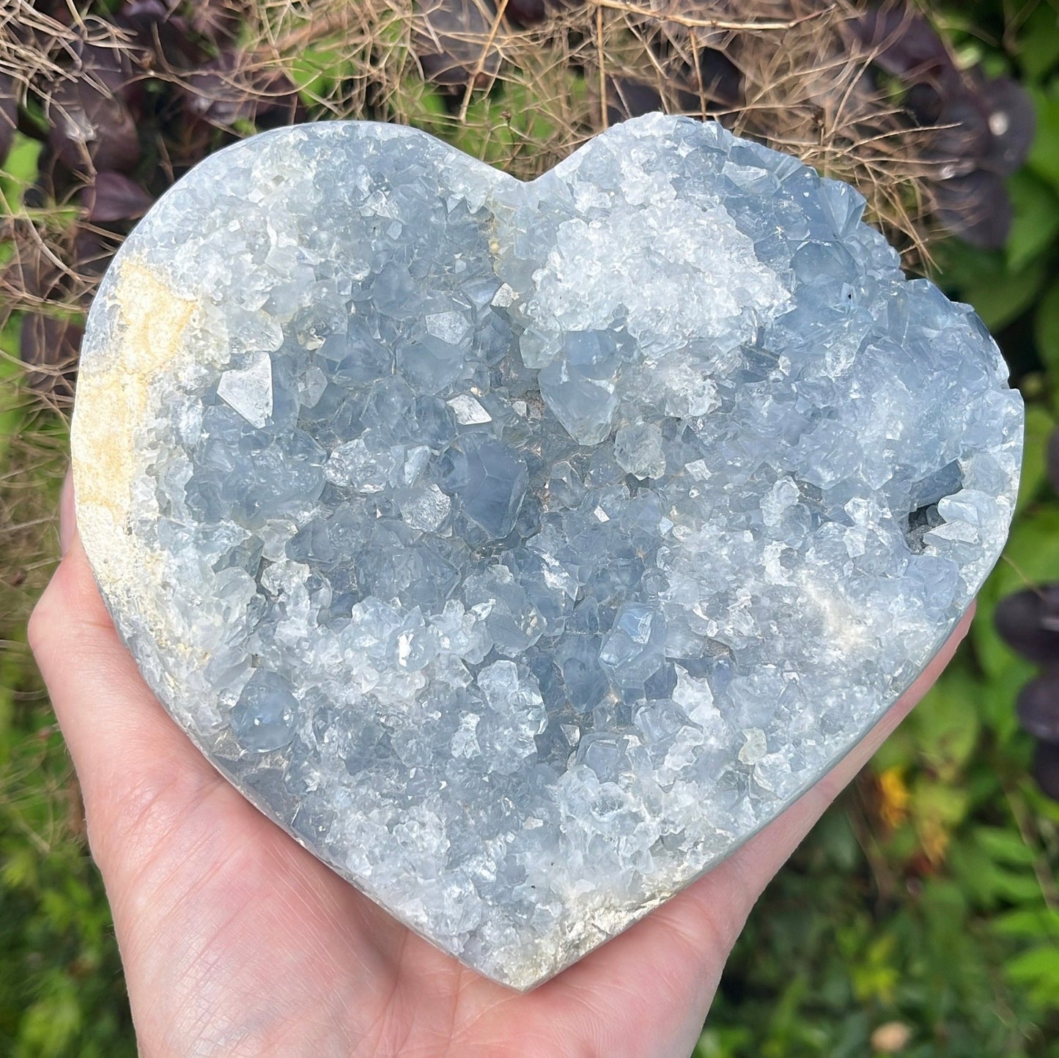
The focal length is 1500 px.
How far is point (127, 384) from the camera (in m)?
0.23
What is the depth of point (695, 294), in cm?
22.4
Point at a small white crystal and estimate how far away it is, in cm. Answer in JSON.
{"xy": [249, 390], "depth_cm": 21.9}
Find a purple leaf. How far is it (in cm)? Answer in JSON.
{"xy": [95, 113], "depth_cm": 27.6}
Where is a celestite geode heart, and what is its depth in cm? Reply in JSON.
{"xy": [530, 502], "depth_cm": 23.2}
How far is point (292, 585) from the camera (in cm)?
22.3
